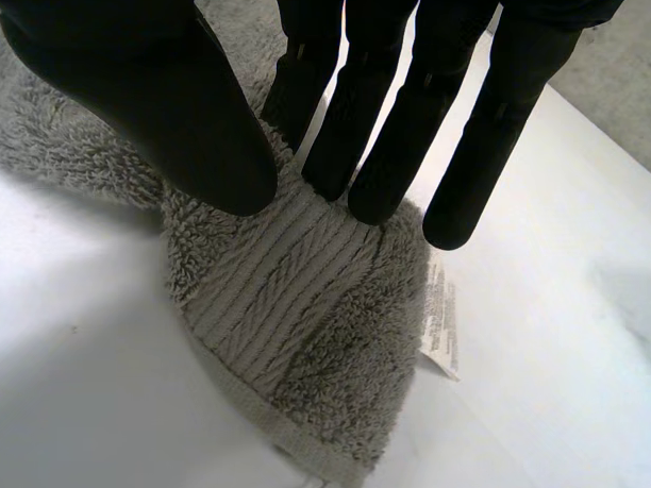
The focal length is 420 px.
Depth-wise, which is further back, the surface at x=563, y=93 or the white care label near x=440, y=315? the surface at x=563, y=93
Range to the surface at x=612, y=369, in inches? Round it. 9 in
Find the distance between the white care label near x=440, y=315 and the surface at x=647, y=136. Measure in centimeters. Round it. 52 cm
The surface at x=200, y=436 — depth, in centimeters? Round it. 12 cm
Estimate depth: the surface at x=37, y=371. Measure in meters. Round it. 0.11 m
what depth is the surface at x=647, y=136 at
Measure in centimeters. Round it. 54 cm
